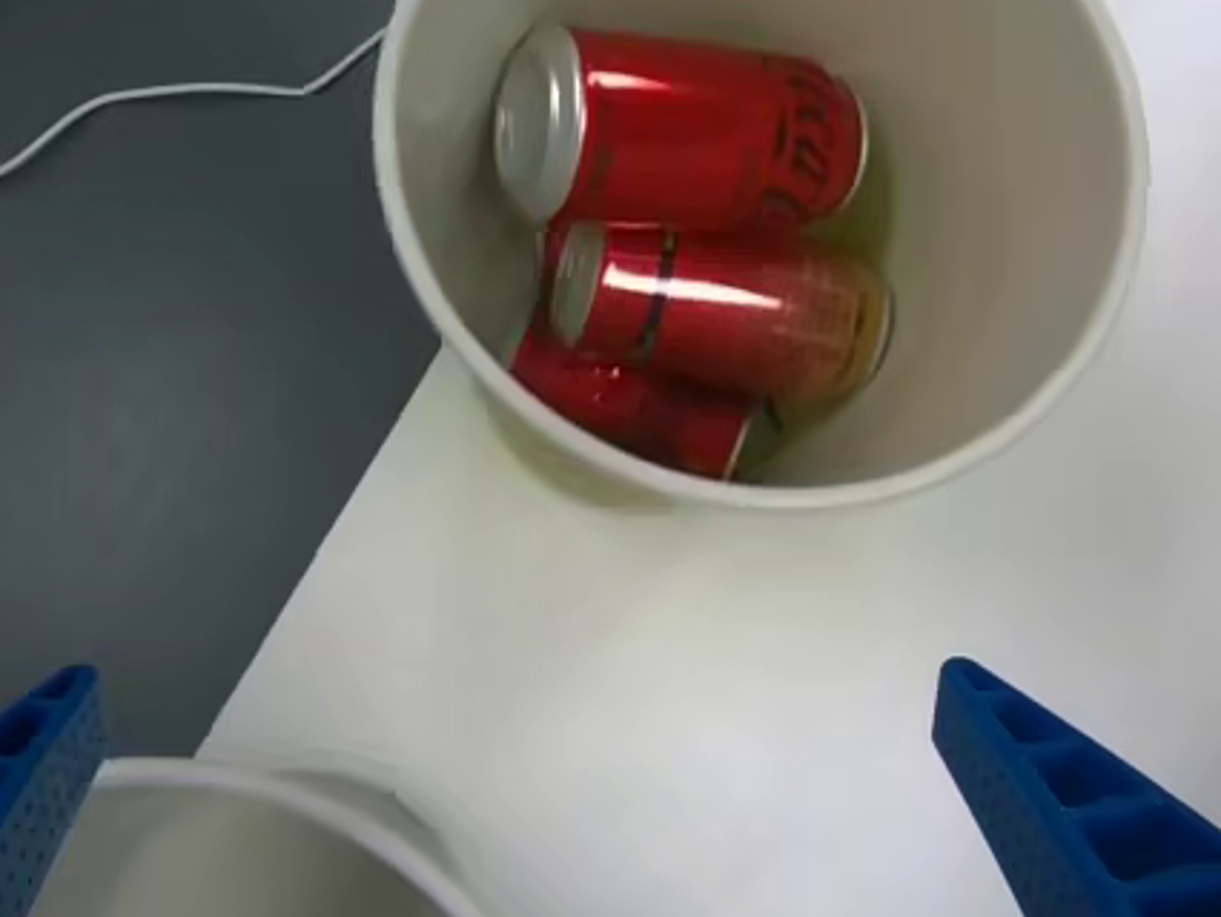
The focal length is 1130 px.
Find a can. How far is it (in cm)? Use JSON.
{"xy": [568, 124], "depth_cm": 35.3}
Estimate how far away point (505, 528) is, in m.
0.50
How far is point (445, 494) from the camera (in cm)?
50.0
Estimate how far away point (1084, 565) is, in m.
0.51
